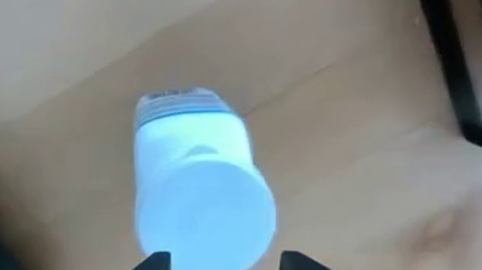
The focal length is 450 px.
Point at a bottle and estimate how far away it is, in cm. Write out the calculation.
Position in the image: (198, 198)
Opposite edges: (135, 187), (267, 184)
Apparent size = √((267 - 135)² + (187 - 184)²) = 132 px
Physical size ≈ 3.6 cm
Depth = focal length · physical size / apparent size = 450 · 3.6 / 132 = 12.3 cm
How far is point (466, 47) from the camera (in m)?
0.18
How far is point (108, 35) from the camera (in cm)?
18.5
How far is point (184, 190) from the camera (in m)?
0.12
